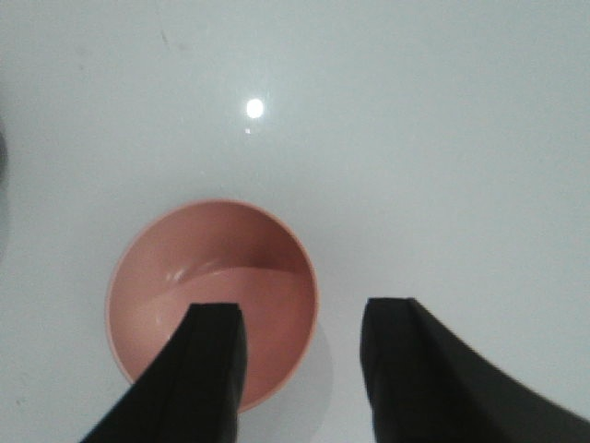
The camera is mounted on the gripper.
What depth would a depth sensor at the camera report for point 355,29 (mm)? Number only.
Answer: 424
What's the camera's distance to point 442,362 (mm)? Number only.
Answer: 78
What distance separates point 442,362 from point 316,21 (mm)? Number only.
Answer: 406
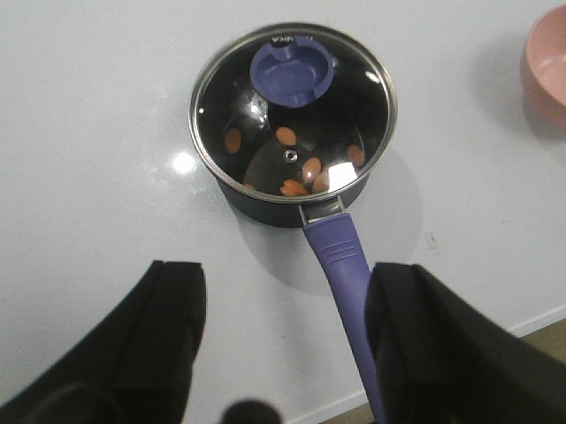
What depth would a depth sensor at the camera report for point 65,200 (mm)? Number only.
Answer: 432
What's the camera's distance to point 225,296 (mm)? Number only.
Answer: 393
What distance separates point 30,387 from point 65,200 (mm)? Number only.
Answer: 400
